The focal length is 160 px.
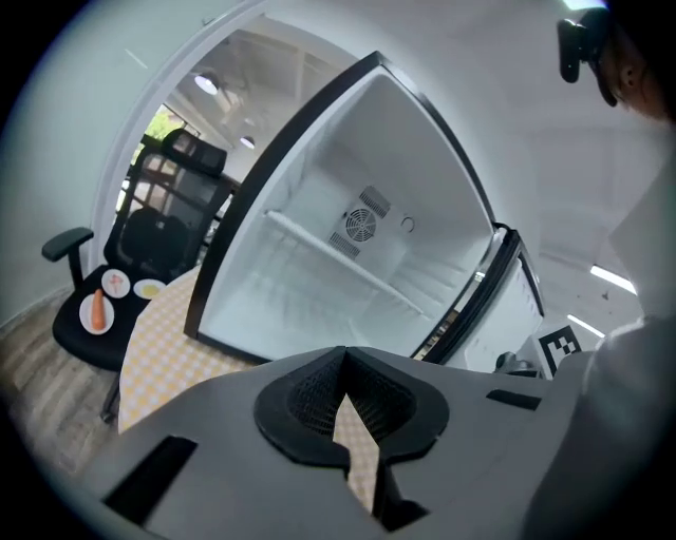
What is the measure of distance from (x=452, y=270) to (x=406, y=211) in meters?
0.21

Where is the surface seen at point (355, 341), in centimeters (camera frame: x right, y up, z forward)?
(3.7, -19.0, 39.6)

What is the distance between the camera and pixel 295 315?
33.7 cm

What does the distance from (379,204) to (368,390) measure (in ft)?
1.32

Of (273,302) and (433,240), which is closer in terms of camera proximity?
(273,302)

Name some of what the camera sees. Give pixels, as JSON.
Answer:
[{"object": "fridge", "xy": [316, 253]}]

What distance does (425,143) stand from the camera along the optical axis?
0.20 meters

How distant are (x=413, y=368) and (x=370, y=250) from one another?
1.223 ft

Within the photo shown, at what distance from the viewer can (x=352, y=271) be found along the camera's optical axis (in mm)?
435

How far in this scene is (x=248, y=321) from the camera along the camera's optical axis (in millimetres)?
235

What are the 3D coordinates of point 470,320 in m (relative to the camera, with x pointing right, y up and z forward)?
(0.253, -0.101, 0.255)

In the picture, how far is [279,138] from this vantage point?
12.6 centimetres

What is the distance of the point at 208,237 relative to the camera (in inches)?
30.05

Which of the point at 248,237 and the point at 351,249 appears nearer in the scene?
the point at 248,237

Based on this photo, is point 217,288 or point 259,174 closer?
point 259,174

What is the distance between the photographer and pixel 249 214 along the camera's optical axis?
144mm

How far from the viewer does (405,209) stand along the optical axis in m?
0.41

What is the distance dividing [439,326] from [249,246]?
1.249 feet
